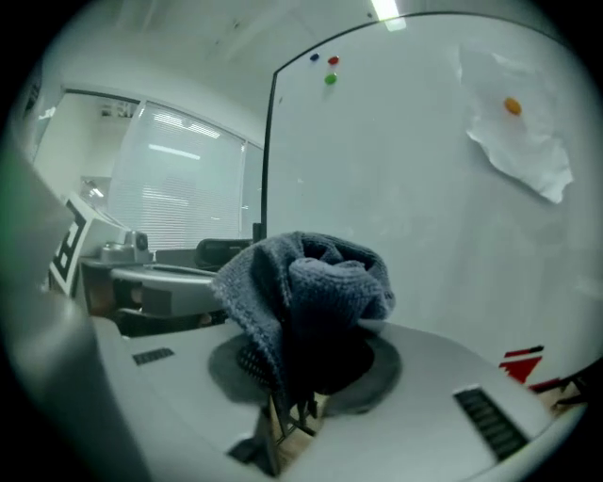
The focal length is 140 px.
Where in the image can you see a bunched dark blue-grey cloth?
[307,292]

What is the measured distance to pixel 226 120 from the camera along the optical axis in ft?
4.184

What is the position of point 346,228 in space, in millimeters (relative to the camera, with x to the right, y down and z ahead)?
(62, -19, 220)

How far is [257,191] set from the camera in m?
1.801

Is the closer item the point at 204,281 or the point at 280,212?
the point at 204,281

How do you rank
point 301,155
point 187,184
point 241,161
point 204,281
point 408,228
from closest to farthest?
point 204,281, point 408,228, point 301,155, point 187,184, point 241,161

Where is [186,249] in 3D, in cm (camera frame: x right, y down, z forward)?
(-111.8, 9.0, 108.3)

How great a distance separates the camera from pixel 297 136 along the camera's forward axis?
0.904 feet

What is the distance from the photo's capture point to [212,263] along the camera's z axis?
64.3cm

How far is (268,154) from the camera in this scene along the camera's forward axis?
0.328 meters

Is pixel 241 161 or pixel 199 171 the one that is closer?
pixel 199 171

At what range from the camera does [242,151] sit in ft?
5.067

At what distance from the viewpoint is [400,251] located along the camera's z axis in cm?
17.3

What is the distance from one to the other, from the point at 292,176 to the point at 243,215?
5.126 ft

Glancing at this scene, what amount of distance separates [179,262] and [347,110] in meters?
1.535

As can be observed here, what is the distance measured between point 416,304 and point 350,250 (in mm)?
161

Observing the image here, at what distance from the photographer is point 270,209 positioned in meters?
0.323

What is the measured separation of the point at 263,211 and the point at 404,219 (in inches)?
11.58
